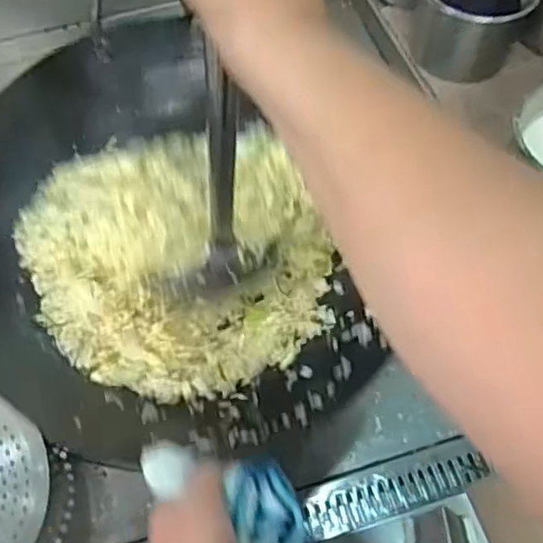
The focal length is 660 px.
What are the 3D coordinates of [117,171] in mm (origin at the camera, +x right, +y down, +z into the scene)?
(-154, -98, 657)

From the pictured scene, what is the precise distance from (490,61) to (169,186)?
50.6 cm

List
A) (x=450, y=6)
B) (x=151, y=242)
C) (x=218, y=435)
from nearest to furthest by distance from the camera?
1. (x=218, y=435)
2. (x=151, y=242)
3. (x=450, y=6)

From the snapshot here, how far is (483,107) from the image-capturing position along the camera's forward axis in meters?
0.931

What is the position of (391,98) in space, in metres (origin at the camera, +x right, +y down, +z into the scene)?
(0.051, -0.074, 0.291)

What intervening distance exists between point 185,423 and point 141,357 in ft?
0.249

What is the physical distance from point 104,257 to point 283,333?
0.186 m

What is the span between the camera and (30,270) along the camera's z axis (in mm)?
631

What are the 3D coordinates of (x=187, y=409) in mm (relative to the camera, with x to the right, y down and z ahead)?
(-76, 125, 581)

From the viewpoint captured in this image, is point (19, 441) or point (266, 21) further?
point (19, 441)

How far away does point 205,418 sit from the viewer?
0.563m

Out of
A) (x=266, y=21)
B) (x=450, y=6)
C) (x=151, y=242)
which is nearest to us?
(x=266, y=21)

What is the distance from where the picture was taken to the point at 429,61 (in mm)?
920

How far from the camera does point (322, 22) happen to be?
0.301 meters

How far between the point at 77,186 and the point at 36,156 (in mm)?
47

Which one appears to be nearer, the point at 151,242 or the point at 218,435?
the point at 218,435

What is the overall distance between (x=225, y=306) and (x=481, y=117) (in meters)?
0.505

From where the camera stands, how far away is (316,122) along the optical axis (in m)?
0.300

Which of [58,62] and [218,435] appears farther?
[58,62]

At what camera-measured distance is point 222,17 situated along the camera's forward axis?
1.032ft

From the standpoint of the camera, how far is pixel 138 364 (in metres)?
0.589

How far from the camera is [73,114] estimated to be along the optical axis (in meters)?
0.672

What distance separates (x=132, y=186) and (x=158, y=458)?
281 mm
